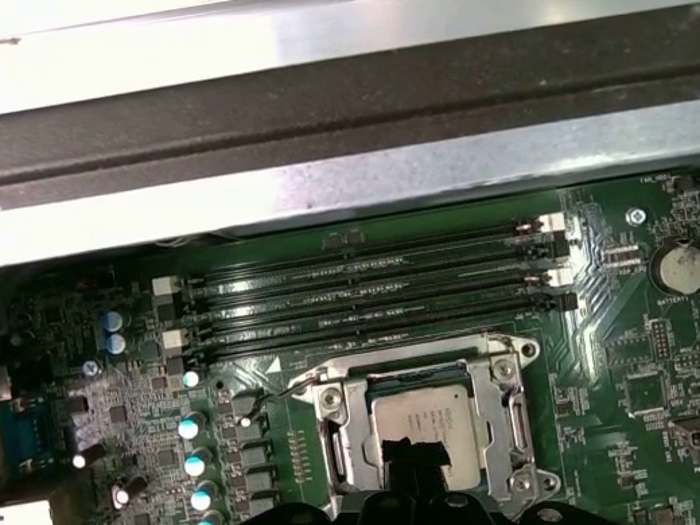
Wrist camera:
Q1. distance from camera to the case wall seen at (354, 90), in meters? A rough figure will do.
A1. 0.07

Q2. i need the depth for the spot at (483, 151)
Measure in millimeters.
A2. 66

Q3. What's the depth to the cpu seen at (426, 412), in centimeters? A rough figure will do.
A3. 21

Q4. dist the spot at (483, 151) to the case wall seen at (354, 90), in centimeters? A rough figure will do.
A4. 2

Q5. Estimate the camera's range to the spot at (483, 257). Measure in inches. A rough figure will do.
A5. 8

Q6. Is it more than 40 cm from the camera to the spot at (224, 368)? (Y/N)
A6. N

